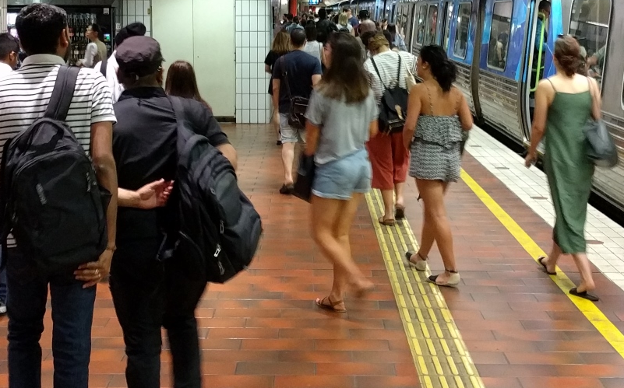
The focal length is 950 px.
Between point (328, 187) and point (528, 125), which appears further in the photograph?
point (528, 125)

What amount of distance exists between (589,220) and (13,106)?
6135 millimetres

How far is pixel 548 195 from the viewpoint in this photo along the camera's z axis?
9301 millimetres

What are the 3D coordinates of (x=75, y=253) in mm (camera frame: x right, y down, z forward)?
(-755, 191, 3002)

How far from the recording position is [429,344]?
516 centimetres

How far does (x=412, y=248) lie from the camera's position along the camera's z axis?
23.9 feet

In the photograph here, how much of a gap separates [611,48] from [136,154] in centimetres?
646

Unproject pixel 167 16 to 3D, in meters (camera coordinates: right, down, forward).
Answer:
(-2.24, -2.77, 14.73)

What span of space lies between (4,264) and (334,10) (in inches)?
1815

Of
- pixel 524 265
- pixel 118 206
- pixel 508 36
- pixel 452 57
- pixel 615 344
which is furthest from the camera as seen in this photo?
pixel 452 57

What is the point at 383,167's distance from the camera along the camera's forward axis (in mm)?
7818

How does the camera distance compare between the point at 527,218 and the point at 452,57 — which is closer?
the point at 527,218

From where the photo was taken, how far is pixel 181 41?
1477 cm

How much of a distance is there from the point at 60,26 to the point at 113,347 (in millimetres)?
2174

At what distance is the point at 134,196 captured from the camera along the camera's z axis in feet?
11.0

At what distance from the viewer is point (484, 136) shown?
46.3 feet

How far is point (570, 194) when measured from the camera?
6017mm

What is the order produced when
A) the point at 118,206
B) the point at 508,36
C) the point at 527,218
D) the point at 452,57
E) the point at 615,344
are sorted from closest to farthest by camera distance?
the point at 118,206 → the point at 615,344 → the point at 527,218 → the point at 508,36 → the point at 452,57

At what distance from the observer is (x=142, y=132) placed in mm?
3472

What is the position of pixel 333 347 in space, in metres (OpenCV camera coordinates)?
(0.11, 0.82, 5.08)

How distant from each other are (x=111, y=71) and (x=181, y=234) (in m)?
4.67

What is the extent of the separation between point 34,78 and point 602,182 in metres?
6.90

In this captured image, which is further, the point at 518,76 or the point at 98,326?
the point at 518,76
